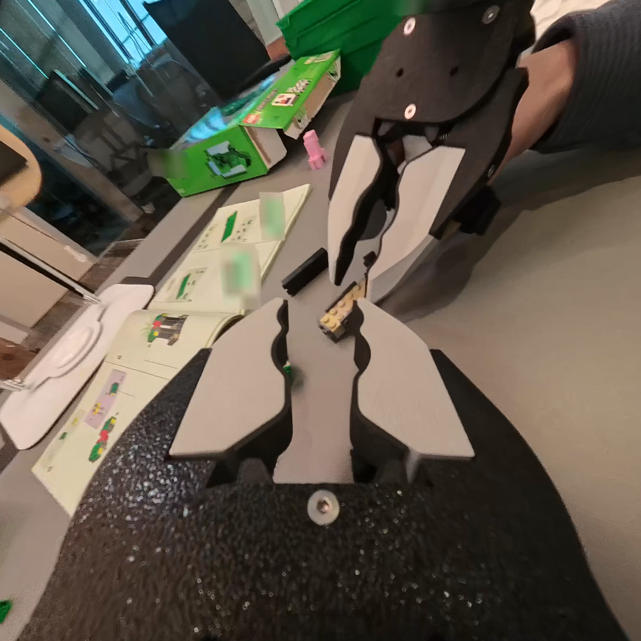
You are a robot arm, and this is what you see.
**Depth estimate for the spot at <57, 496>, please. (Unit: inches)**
The estimated depth of the spot at <57, 496> from the camera is 8.9 inches.

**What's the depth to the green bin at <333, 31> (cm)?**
Seen from the camera, the green bin at <333, 31> lies at a depth of 42.4 centimeters.

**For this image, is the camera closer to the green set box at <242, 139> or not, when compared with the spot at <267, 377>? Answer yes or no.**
No.

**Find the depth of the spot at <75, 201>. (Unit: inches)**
The distance from the camera to the spot at <75, 201> is 118.5 inches.

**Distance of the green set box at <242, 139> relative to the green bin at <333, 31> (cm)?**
The direct distance between the green bin at <333, 31> and the green set box at <242, 139> works out to 23.2 centimeters.

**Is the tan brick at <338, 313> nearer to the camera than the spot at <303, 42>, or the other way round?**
Between the tan brick at <338, 313> and the spot at <303, 42>, the nearer to the camera turns out to be the tan brick at <338, 313>.

